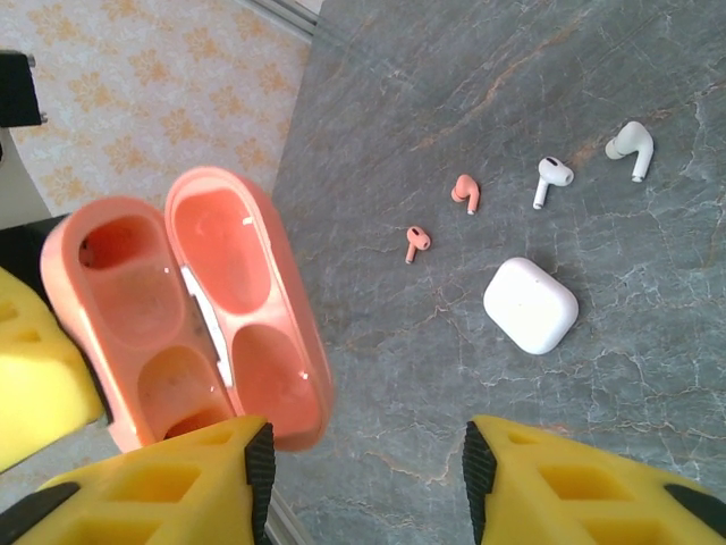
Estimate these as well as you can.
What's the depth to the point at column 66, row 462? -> 66.3 cm
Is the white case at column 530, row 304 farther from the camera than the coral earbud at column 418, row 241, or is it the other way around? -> the coral earbud
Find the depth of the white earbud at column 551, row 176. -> 28.0 cm
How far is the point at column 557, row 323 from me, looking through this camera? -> 24.8 cm
